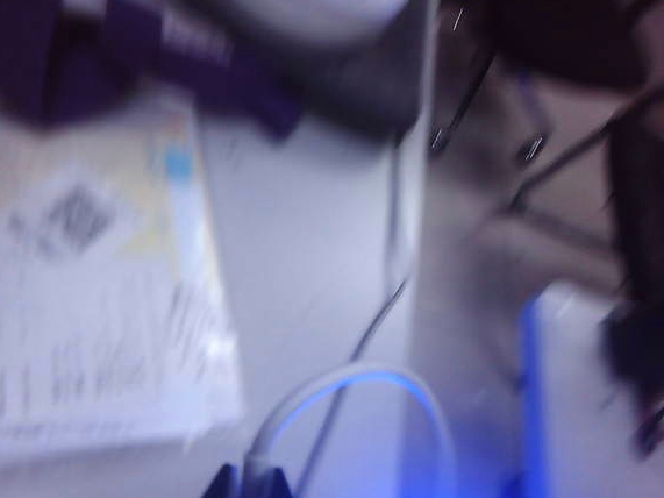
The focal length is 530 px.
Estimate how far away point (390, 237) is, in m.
0.399
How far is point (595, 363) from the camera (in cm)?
39.7
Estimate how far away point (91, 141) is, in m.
0.321
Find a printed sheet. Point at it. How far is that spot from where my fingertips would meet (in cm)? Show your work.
Where the fingertips would meet: pixel (250, 476), depth ≈ 9.5 cm
Printed sheet: pixel (71, 321), depth ≈ 27.3 cm
Ahead = object depth - fingertip depth = 27.3 - 9.5 = 17.8 cm
Right of the fingertips ≈ -10.9 cm
Down from the fingertips ≈ -0.8 cm
Total distance = √(ahead² + right² + down²) = √(17.8² + (-10.9)² + (-0.8)²) = 20.9 cm
